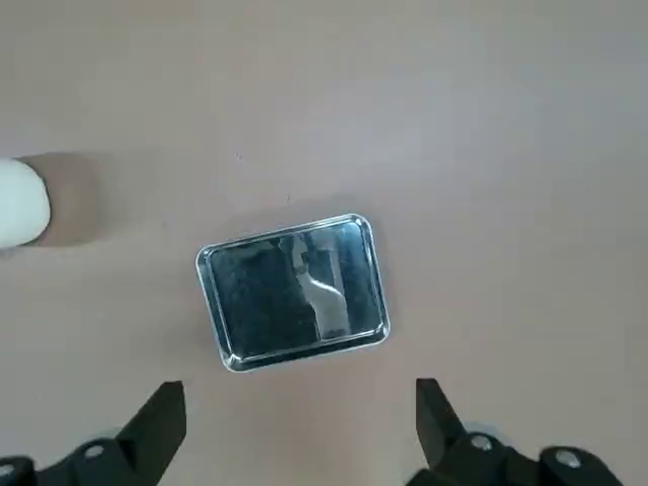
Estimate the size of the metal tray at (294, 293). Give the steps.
Physical span ~ 26.4 cm
Edge pixels: (210, 311), (378, 275)
Span in pixels = sqrt((378 - 210)**2 + (311 - 275)**2) = 172 px
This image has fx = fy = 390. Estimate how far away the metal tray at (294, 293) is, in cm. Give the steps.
Distance from the camera = focal length * physical span / span in pixels = 390 * 26.4 / 172 = 59.9 cm
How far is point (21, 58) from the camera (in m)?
0.564
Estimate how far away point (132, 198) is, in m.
0.590
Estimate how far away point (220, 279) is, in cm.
59.5
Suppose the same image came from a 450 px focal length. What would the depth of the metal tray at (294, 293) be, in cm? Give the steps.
Distance from the camera = focal length * physical span / span in pixels = 450 * 26.4 / 172 = 69.1 cm
